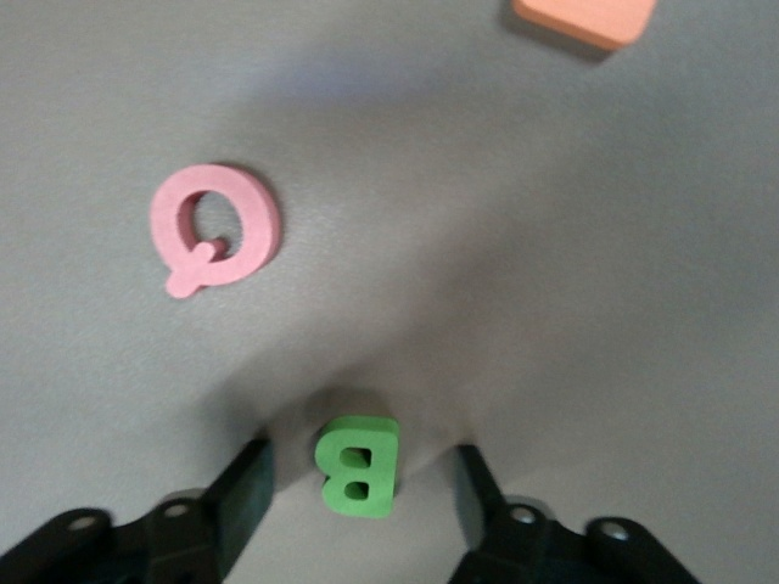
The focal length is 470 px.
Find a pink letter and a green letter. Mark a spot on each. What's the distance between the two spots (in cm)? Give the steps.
Pink letter: at (199, 264), depth ≈ 12.7 cm
Green letter: at (356, 453), depth ≈ 14.8 cm
Difference in the image plane ≈ 7.1 cm
Depth difference = 14.8 - 12.7 = 2.1 cm
Distance = √(difference in the image plane² + depth difference²) = √(7.1² + 2.1²) = 7.4 cm
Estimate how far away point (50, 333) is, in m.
0.14
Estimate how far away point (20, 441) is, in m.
0.15
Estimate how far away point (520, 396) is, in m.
0.14
